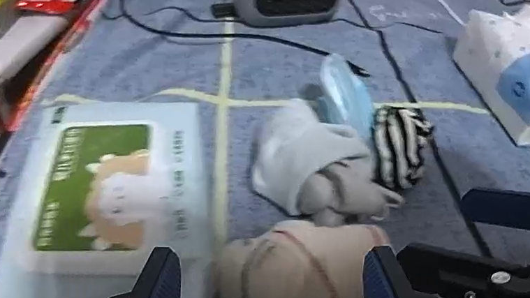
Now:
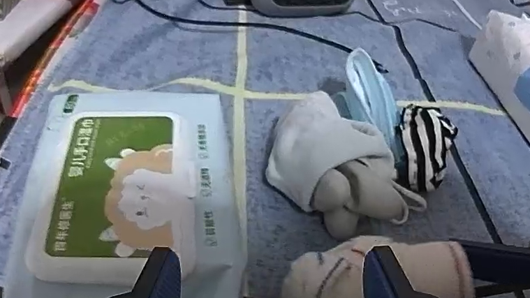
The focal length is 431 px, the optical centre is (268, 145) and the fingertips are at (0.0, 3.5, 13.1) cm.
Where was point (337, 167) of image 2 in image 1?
[320, 170]
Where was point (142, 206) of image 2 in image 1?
[119, 206]
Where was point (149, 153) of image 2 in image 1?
[128, 157]
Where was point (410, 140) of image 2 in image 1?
[384, 140]
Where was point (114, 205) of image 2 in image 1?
[93, 205]
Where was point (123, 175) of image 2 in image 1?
[103, 178]
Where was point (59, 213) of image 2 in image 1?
[44, 214]
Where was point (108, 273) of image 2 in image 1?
[88, 266]
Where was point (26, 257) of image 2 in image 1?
[17, 255]
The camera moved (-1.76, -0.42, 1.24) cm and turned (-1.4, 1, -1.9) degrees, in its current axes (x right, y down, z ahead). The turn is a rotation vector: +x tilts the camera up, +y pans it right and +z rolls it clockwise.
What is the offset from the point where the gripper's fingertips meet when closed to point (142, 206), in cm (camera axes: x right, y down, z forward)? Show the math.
In image 1: (119, 206)
Lens distortion: too large to triangulate
Depth ≈ 15.6 cm
Right of the camera ≈ -4.7 cm
Down from the camera ≈ 2.3 cm
From the fingertips = (right, down, depth) - fingertips = (-4.7, 2.3, 15.6) - (0.0, 3.5, 13.1) = (-4.7, -1.2, 2.5) cm
Between the fingers? no
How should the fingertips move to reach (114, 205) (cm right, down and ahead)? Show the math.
In image 1: (93, 205)
Lens distortion: too large to triangulate
Depth ≈ 15.4 cm
Right of the camera ≈ -5.8 cm
Down from the camera ≈ 2.3 cm
From the fingertips = (right, down, depth) - fingertips = (-5.8, 2.3, 15.4) - (0.0, 3.5, 13.1) = (-5.8, -1.2, 2.3) cm
Between the fingers? no
